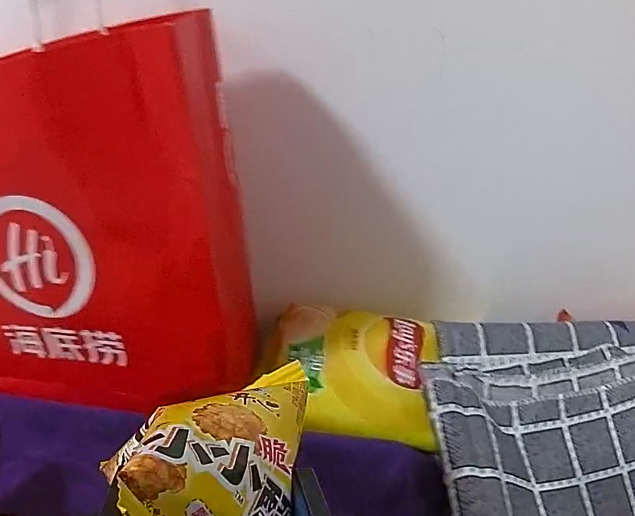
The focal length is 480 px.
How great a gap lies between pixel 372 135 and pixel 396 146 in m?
0.019

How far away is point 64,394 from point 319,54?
296mm

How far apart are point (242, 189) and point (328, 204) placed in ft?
0.208

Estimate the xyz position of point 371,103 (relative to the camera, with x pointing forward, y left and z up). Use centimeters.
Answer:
(32.2, -4.0, 10.8)

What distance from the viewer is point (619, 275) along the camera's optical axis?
14.97 inches

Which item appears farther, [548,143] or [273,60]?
[548,143]

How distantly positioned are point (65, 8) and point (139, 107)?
0.568ft

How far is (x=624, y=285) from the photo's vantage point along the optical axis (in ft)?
1.260

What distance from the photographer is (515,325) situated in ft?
1.096

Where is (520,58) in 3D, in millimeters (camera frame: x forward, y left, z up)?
(302, -149, 147)

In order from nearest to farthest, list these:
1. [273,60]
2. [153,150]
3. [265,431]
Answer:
[265,431] < [153,150] < [273,60]

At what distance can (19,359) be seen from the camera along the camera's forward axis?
0.932 ft

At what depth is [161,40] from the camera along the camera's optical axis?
0.177 meters

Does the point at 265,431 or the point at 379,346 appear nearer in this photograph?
the point at 265,431

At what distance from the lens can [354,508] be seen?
25.9 cm

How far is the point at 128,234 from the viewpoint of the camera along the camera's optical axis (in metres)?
0.229

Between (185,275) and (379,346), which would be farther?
(379,346)

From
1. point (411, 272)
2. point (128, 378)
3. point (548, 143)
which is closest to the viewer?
point (128, 378)

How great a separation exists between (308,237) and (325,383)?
115mm

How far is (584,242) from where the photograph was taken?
0.367 m

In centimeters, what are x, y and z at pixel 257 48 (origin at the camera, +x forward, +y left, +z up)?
(30.4, 3.3, 14.3)

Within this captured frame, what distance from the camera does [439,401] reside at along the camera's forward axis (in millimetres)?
270

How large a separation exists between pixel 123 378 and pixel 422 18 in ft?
1.021
